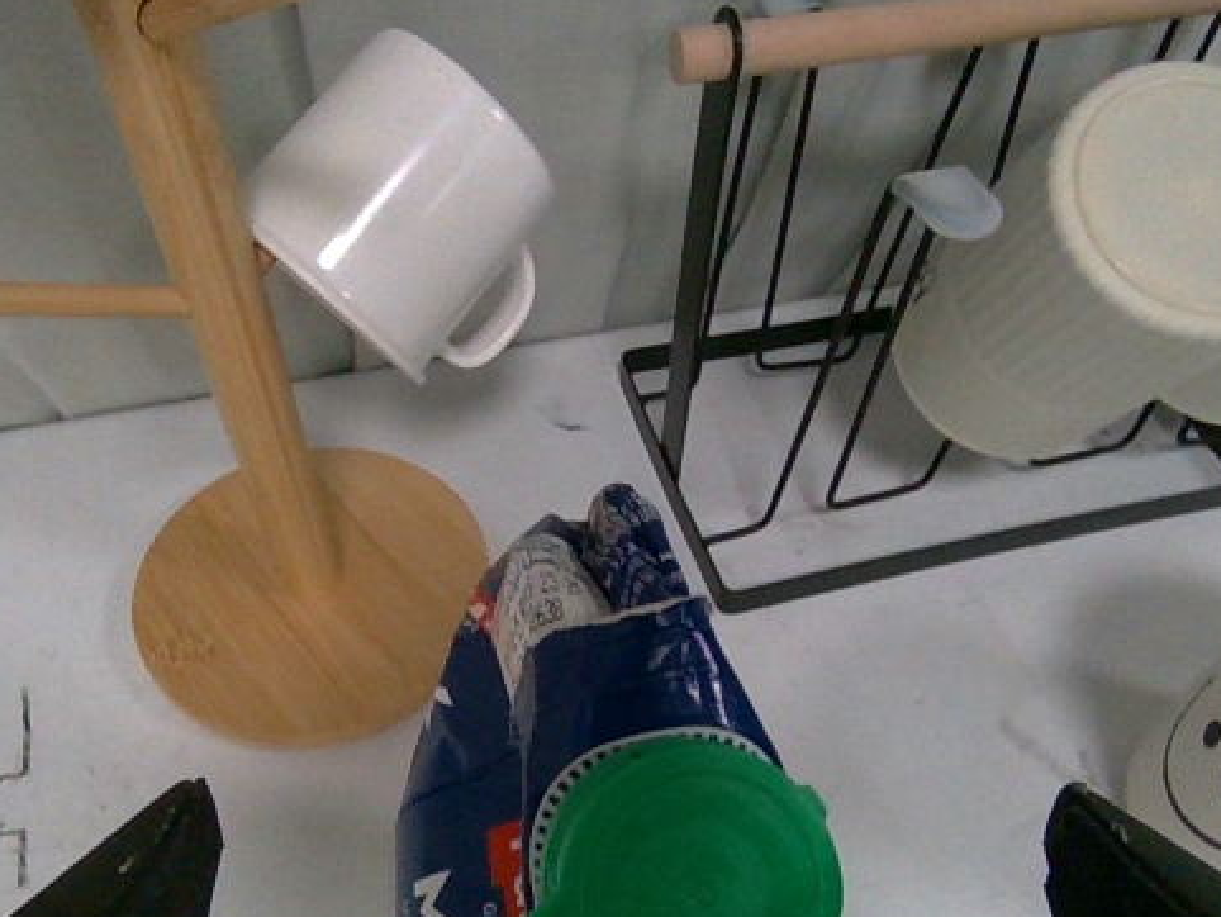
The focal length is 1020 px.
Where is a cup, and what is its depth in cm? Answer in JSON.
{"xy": [398, 201], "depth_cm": 25.0}
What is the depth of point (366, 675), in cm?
33.6
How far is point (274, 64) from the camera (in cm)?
29.5
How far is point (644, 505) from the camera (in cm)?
13.5
